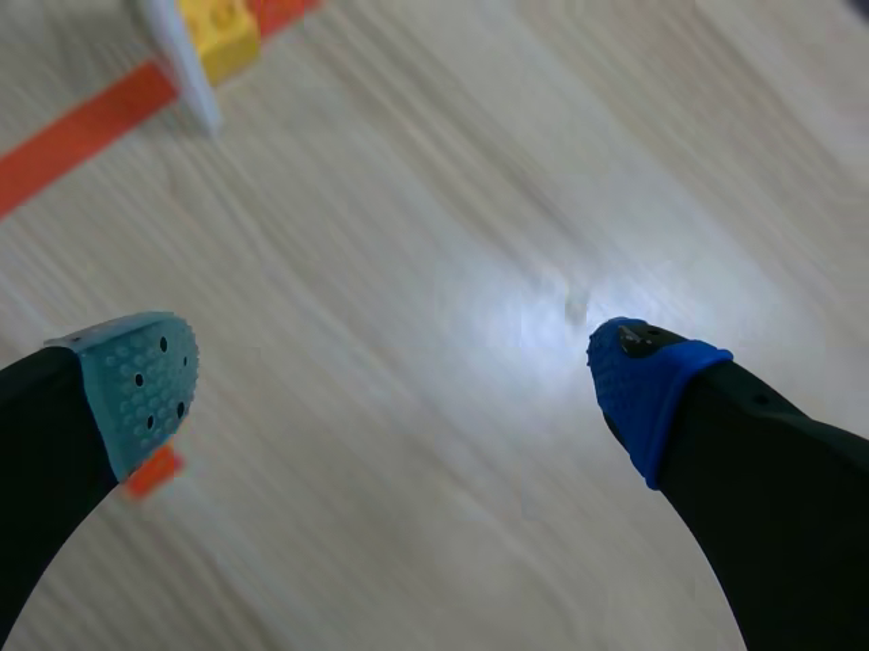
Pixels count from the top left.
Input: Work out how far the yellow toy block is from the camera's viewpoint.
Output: 20.7 centimeters
